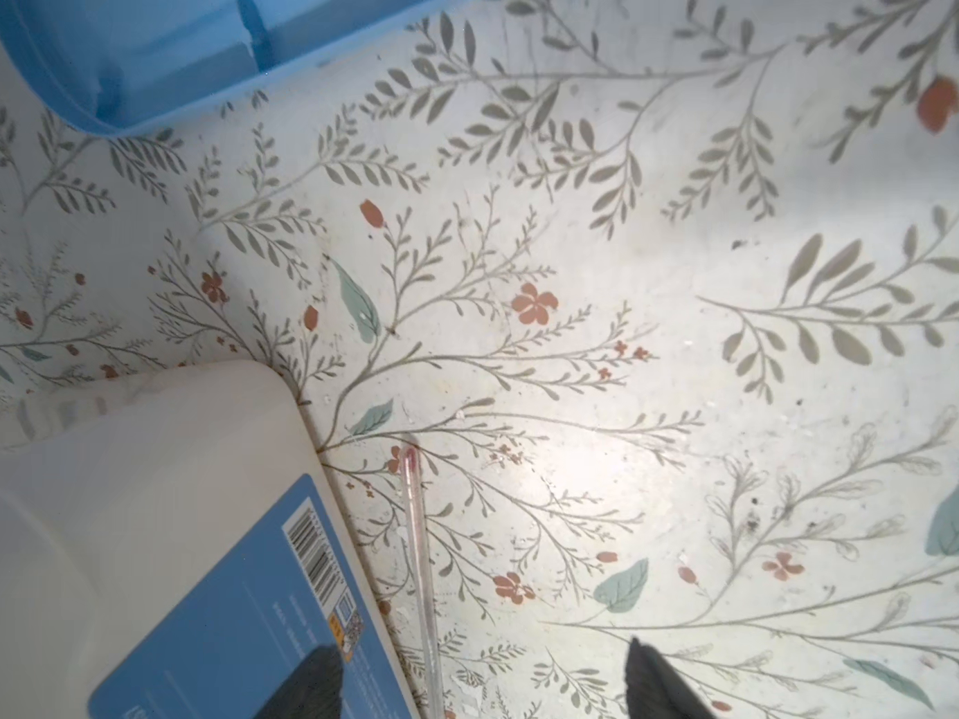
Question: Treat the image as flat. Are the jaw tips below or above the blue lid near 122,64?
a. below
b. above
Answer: a

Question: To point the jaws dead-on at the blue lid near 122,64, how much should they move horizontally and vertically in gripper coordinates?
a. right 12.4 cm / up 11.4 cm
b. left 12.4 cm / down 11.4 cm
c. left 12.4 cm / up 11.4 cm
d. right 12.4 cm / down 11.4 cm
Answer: c

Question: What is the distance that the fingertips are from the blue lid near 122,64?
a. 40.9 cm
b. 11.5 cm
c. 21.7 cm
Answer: c

